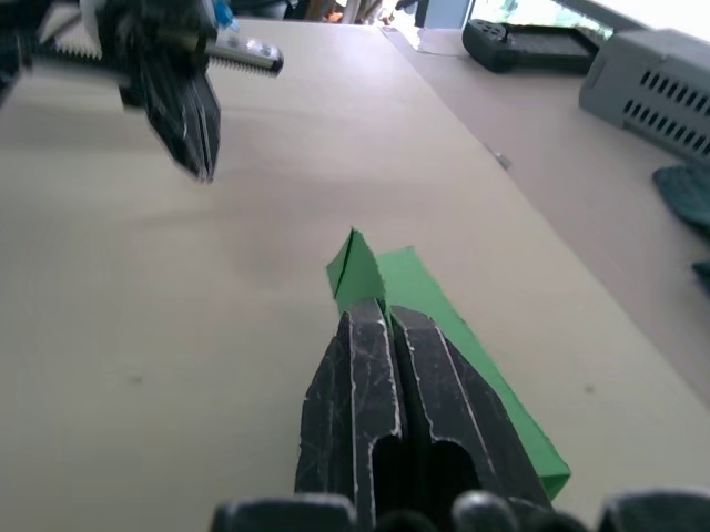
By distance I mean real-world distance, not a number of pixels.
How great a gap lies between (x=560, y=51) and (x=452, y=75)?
0.149 m

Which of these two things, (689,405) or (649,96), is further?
(649,96)

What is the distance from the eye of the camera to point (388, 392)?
0.208ft

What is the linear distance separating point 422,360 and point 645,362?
0.239 metres

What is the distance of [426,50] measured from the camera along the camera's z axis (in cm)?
56.9

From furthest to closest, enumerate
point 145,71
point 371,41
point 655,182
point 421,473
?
point 371,41
point 655,182
point 145,71
point 421,473

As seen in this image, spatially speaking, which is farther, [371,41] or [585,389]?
[371,41]

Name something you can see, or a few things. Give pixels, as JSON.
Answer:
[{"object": "green paper", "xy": [357, 270]}]

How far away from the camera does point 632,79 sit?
18.28 inches

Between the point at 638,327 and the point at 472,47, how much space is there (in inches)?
17.34

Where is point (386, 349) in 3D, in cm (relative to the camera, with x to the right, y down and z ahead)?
(0.5, 1.5, 7.2)

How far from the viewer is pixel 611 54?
18.54 inches

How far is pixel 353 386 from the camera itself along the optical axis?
2.54 inches

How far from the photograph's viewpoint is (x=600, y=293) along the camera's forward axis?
28.5cm

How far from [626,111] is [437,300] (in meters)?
0.470

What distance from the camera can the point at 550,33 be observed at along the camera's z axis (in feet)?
1.884

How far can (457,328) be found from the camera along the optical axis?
0.137 metres

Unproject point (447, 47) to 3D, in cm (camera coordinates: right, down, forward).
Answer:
(12.8, -29.5, 59.4)
